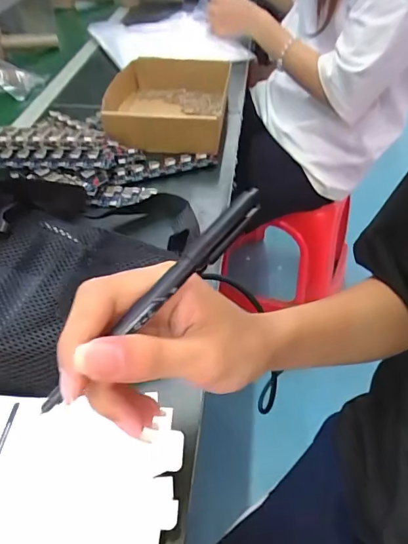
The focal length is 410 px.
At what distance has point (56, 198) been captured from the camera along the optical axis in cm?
38.9

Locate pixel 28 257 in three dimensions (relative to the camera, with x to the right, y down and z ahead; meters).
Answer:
(-0.144, -0.012, 0.340)

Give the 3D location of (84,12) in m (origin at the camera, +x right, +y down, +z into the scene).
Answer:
(-0.354, -0.769, 1.225)

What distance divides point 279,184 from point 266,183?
0.106ft

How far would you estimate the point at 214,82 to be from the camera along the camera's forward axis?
26.63 inches

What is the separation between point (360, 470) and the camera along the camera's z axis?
0.397 metres

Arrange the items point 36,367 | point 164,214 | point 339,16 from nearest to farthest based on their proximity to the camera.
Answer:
point 36,367 → point 164,214 → point 339,16

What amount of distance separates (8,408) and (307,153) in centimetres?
72.0

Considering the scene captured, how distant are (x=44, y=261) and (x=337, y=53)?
0.605m

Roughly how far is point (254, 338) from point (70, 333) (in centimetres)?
10.2

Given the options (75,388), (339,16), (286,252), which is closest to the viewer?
(75,388)

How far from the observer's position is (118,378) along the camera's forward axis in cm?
17.4

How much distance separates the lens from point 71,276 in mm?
333

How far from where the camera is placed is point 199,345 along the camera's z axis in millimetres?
194

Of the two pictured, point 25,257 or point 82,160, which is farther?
point 82,160

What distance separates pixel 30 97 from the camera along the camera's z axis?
68.6cm

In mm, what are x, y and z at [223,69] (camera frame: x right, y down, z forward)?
(31, -322, 660)

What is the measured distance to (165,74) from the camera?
65.9cm

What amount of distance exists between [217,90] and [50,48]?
43.1 cm

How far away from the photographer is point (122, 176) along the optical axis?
509mm

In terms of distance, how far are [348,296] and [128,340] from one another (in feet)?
0.738

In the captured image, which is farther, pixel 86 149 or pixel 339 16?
pixel 339 16
